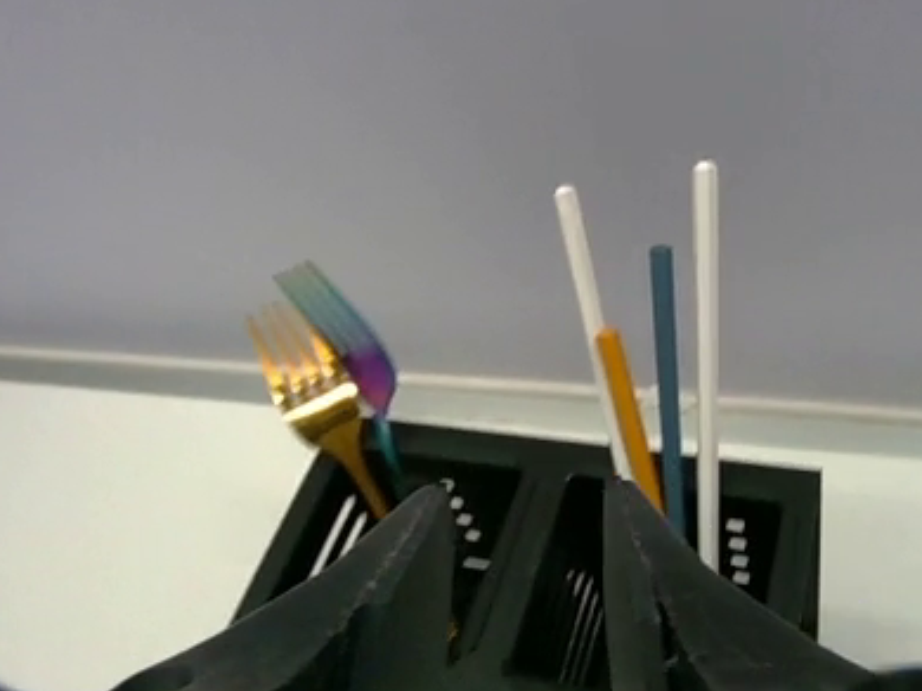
Is the gripper pointing at the dark blue stick at (663, 365) tightly enough, meaning within 50 mm? Return a boolean.

False

Determine how far the end effector tips are from the orange stick at (620, 412). I need it in millimeters.

159 mm

distance left right from fingers to the gold fork at (325, 405)? I need it in millimeters.

Left: 81 mm

Find the left/right offset of the iridescent fork at (343, 327) relative to the tips of the gripper. I need it in millimeters.

Left: 72 mm

